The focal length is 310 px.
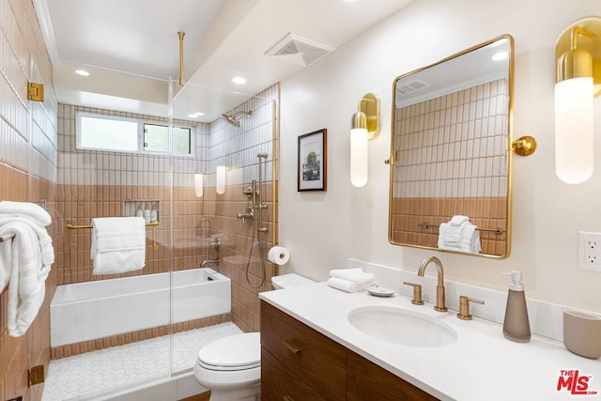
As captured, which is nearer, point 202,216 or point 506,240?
point 506,240

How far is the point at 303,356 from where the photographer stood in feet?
3.92

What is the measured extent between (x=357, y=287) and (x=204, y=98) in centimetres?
193

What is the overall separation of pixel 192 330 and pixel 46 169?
1.64m

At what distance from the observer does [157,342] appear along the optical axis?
2732 millimetres

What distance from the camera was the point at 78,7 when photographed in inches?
76.7

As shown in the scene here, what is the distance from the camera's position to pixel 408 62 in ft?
4.98

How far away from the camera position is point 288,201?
7.84 ft

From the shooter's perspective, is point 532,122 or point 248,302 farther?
point 248,302

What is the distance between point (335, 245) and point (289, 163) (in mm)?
766

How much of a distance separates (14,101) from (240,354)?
1.61m

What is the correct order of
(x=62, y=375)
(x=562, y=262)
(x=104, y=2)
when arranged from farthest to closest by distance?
(x=62, y=375) > (x=104, y=2) > (x=562, y=262)

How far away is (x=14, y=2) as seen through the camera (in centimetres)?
130

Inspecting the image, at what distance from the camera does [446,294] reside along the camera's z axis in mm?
1317

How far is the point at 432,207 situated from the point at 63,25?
2.68 metres

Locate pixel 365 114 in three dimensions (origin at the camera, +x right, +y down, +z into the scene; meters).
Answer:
(0.36, -0.47, 1.70)

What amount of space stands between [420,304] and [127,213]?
241 centimetres

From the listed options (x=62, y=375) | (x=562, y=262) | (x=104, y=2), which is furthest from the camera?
(x=62, y=375)

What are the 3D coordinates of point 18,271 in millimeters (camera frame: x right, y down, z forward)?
(-780, 197, 859)

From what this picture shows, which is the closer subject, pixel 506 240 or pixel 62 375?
pixel 506 240

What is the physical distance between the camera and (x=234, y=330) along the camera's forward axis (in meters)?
2.79

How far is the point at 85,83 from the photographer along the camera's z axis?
265cm

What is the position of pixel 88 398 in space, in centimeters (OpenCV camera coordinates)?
(-136, 128, 200)
